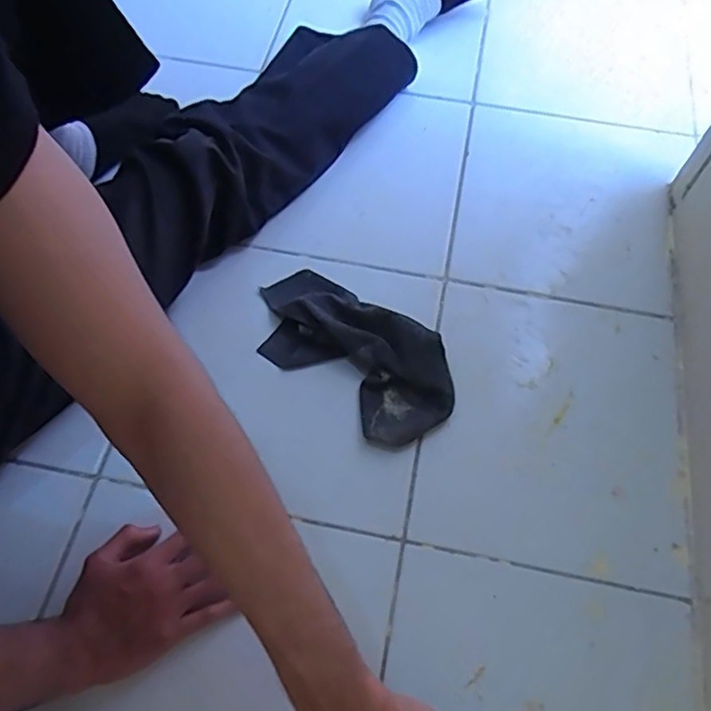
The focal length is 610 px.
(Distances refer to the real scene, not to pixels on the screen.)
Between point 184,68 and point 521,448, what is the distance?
2.711ft

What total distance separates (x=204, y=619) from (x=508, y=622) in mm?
260

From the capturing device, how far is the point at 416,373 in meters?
0.615

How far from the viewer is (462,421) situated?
0.622 m

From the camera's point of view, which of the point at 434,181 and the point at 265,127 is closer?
the point at 265,127

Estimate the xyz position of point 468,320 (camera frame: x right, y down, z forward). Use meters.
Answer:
(0.125, -0.039, 0.681)

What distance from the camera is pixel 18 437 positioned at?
1.788 feet

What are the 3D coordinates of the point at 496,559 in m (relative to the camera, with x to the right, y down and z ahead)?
(0.129, 0.186, 0.559)

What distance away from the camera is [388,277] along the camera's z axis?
27.72 inches

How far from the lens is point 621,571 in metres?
0.555

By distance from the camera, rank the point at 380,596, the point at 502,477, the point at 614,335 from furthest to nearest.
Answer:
1. the point at 614,335
2. the point at 502,477
3. the point at 380,596

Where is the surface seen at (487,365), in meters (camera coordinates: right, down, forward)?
(0.140, 0.011, 0.651)

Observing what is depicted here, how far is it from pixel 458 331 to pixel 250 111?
344 mm

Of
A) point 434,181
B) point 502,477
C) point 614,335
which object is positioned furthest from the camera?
point 434,181

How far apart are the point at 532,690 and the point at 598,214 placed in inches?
20.89

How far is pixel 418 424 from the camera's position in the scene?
1.975 feet

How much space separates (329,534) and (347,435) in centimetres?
10.0

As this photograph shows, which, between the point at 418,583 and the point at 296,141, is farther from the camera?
the point at 296,141

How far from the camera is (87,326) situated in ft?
1.118

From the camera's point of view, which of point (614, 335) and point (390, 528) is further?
point (614, 335)

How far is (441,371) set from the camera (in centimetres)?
61.5

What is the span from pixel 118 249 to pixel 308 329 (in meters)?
0.306

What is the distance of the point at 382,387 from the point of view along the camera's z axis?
62.5cm
